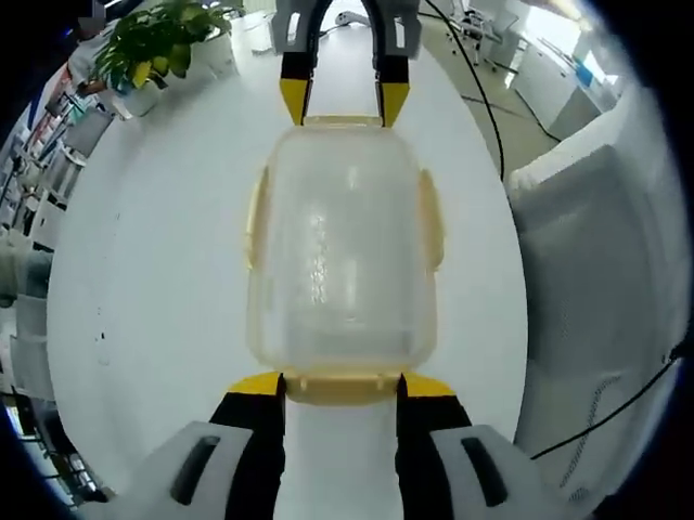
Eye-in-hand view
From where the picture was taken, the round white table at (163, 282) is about 22.1 cm away.
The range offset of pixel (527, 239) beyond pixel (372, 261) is 4.4 cm.
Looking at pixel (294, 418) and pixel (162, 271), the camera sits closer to pixel (294, 418).
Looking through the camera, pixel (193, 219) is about 23.8 cm away.
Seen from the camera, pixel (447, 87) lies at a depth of 28.1 cm.
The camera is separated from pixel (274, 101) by 28.6 cm.
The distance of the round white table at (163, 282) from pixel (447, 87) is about 53.5 cm.
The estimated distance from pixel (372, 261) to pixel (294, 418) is 16.1 cm.
